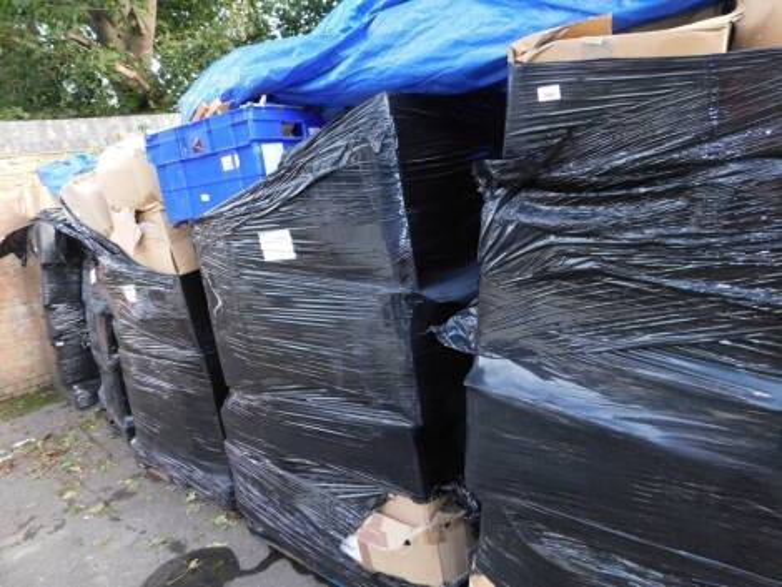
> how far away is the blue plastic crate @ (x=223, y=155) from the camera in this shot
Estimated at 3.09 metres.
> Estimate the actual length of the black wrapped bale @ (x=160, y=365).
1.51 metres or so.
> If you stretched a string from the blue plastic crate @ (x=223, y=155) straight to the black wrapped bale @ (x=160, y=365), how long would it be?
Around 1.23 metres, point to point.
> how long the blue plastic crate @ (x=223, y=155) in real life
Best guess, 0.61 metres.
